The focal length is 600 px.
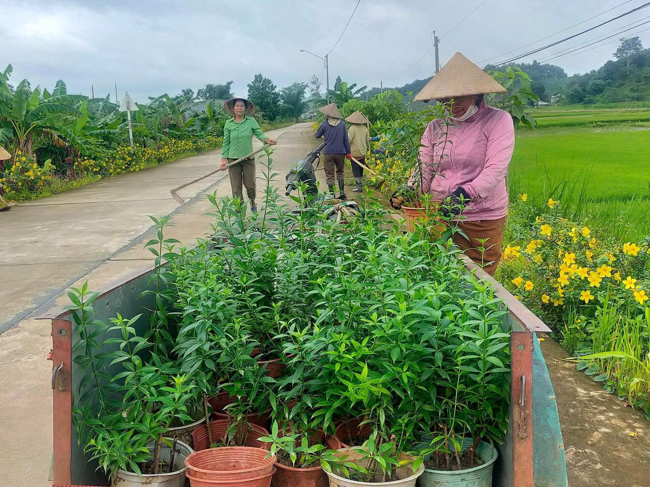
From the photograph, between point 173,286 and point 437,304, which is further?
point 173,286

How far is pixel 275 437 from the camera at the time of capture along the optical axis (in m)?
1.67

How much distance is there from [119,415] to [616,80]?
8.40m

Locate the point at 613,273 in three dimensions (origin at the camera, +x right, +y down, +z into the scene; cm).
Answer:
(188, 19, 404)

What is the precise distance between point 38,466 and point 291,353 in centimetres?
175

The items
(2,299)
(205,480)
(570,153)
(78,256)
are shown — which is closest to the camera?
(205,480)

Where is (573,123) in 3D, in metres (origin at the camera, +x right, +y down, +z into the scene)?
(4.27, -2.06, 10.60)

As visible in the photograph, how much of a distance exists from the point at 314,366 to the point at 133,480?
0.62 meters

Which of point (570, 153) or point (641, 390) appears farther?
point (570, 153)

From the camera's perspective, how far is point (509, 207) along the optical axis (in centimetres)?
721

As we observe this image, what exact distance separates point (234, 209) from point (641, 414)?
7.67 feet

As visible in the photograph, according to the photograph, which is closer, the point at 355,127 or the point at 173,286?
the point at 173,286

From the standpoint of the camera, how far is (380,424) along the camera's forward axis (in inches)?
69.5

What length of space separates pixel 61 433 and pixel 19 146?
13.3 m

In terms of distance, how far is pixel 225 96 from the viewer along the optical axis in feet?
154

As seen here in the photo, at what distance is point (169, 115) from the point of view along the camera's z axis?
22.8m

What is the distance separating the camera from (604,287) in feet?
13.5

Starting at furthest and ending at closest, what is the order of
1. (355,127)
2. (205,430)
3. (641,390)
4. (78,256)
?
(355,127)
(78,256)
(641,390)
(205,430)

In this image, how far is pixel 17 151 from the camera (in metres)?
12.8

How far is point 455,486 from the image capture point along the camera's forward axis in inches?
65.4

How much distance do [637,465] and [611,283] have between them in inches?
64.5

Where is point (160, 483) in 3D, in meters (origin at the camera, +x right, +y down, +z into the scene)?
(-0.48, 0.69, 1.73)

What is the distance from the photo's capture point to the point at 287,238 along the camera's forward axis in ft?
8.71
